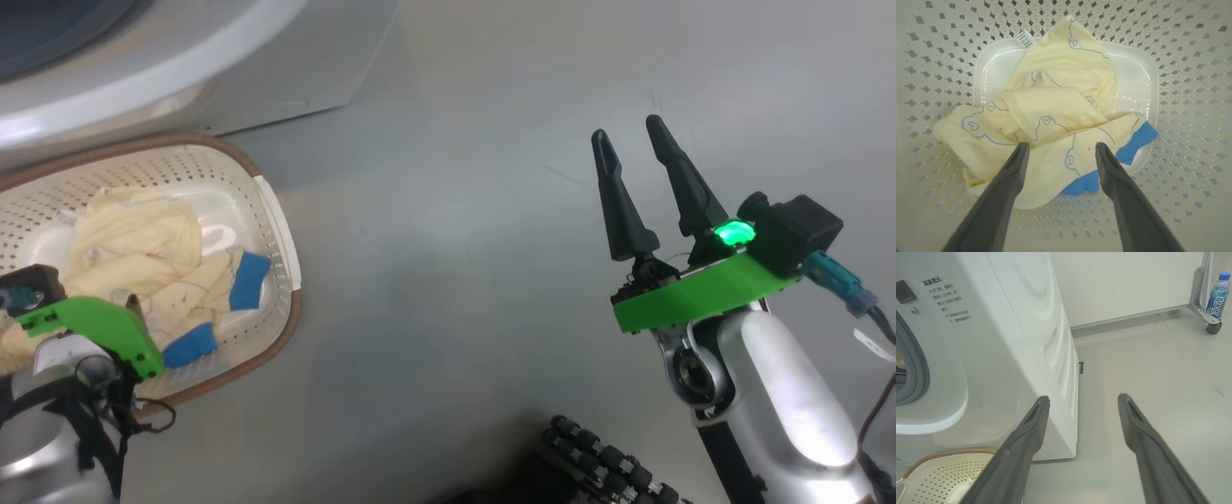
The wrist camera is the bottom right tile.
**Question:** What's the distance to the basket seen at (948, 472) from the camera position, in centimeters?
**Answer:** Approximately 50.7 cm

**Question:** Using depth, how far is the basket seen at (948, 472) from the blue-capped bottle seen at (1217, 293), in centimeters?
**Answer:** Approximately 116.7 cm

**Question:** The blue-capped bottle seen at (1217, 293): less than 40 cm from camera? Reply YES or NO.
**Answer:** NO

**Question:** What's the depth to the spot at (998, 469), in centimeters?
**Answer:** Approximately 6.5 cm

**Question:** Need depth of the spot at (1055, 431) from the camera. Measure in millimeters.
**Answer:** Approximately 366 mm

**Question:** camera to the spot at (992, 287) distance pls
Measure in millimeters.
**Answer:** Approximately 206 mm

